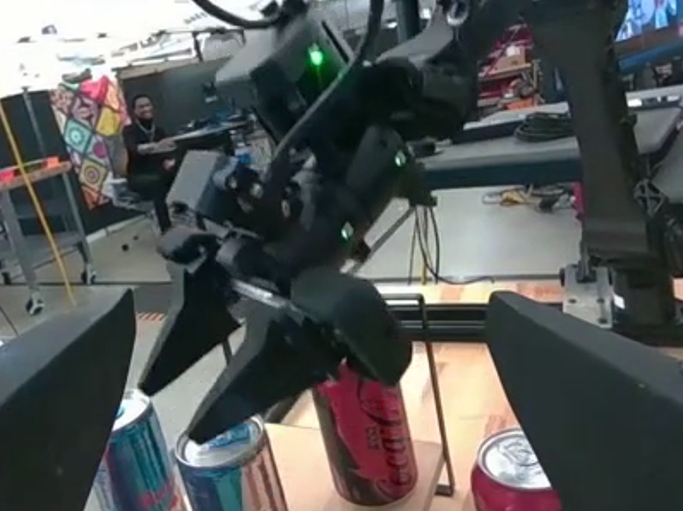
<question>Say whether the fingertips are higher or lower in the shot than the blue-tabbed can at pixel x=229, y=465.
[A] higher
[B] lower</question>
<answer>[A]</answer>
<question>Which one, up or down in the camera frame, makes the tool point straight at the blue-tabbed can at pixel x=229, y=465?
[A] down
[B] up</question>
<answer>[A]</answer>
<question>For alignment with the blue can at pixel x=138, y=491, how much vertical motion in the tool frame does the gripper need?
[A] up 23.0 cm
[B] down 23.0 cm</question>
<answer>[B]</answer>
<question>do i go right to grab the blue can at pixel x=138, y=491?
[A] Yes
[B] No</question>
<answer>[B]</answer>
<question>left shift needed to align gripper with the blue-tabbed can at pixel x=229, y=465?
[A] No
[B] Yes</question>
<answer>[B]</answer>
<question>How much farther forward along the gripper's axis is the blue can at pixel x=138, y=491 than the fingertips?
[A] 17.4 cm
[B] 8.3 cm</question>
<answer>[A]</answer>
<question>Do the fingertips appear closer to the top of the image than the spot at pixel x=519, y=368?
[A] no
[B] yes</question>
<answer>[B]</answer>
